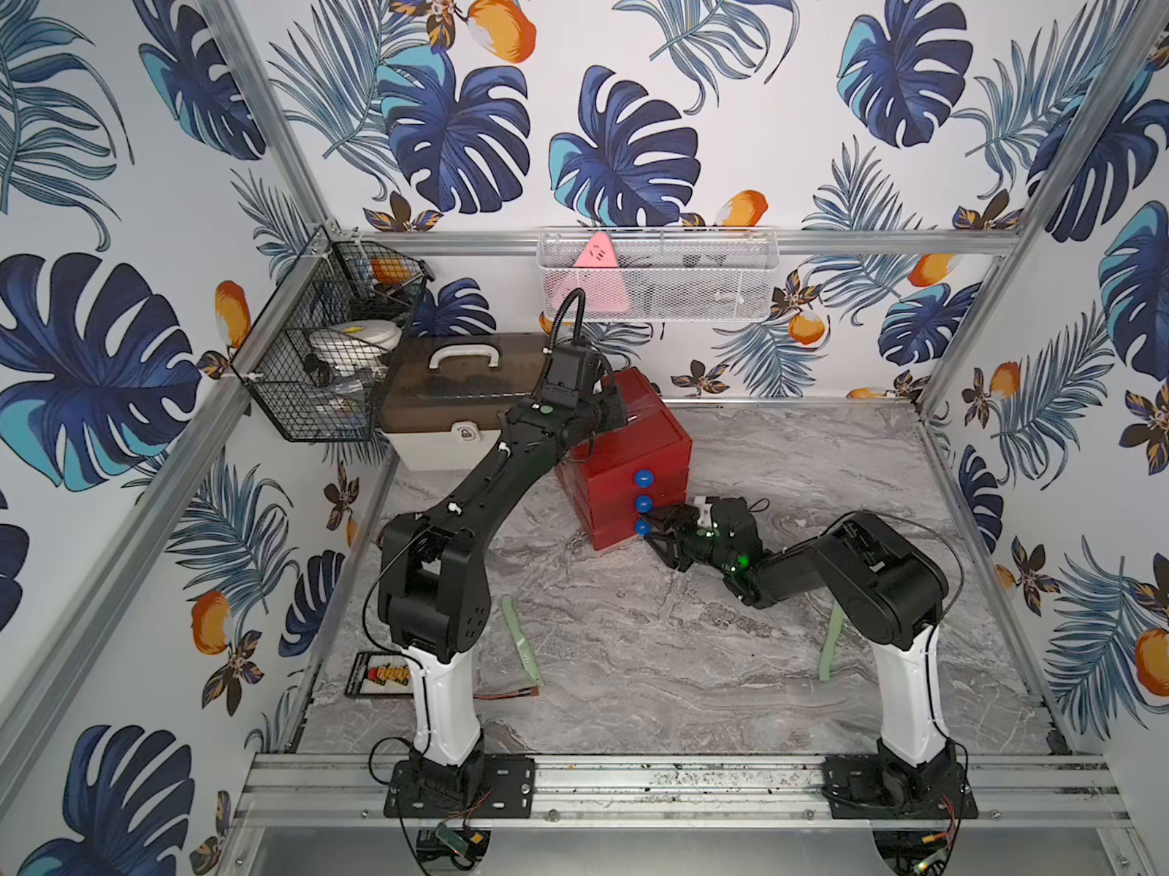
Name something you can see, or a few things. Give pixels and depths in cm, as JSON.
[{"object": "red middle drawer blue knob", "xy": [651, 496], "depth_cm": 92.7}, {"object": "red top drawer blue knob", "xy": [649, 473], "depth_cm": 87.1}, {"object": "red black cable", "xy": [532, 690], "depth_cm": 84.9}, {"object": "pink triangle sign", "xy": [599, 255], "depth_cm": 90.1}, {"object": "aluminium front rail", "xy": [272, 791], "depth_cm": 77.1}, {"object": "black orange battery charger", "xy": [370, 677], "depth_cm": 84.2}]
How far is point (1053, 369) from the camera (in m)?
0.890
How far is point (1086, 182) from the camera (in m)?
0.831
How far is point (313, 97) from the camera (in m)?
0.794
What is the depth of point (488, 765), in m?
0.773
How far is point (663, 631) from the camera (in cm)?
90.9
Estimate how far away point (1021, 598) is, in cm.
96.9
